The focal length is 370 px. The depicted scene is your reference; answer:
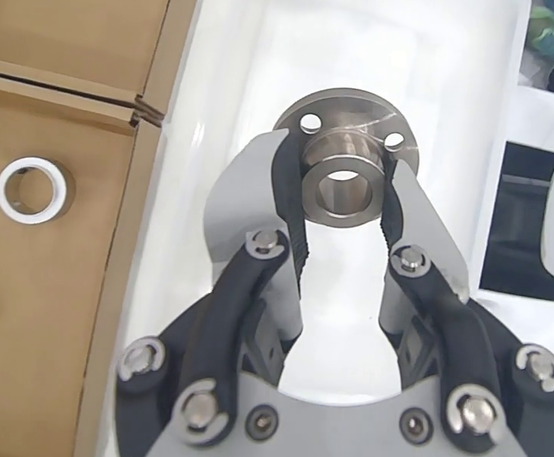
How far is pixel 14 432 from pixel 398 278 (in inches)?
14.21

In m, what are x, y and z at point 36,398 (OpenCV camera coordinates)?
(-0.183, 0.129, 0.320)

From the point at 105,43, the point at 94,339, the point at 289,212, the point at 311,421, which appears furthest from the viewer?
the point at 105,43

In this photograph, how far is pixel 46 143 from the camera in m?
0.30

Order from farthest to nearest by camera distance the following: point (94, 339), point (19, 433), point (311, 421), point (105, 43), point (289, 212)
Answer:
point (19, 433)
point (105, 43)
point (94, 339)
point (289, 212)
point (311, 421)

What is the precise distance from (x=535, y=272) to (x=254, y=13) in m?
0.74

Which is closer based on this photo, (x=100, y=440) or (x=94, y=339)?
(x=94, y=339)

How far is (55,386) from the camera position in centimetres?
32.0

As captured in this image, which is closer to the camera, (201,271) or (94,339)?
(94,339)

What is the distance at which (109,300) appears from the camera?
276 mm

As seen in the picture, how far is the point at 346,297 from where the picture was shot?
1.065 ft

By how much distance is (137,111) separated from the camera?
24.3 centimetres

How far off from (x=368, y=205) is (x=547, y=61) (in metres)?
1.25

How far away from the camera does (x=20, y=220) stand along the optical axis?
11.56 inches

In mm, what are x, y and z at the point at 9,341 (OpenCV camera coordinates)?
(-203, 85, 316)

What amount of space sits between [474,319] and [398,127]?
0.07 metres

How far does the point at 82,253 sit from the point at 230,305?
0.27 meters

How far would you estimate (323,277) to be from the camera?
0.32 metres

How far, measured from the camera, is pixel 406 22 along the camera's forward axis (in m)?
0.30

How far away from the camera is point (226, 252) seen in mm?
94

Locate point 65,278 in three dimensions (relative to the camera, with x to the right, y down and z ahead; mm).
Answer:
(-161, 38, 311)

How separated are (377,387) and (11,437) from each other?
0.30m
